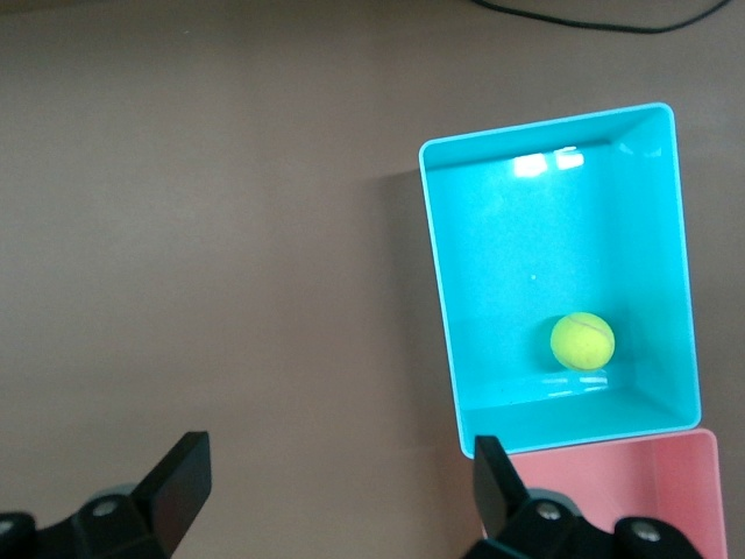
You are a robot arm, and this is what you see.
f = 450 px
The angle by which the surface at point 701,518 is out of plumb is 6°.
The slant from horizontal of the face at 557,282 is 0°.
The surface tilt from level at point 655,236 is 86°.
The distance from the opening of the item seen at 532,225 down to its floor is 0.093 m.
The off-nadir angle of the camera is 6°.
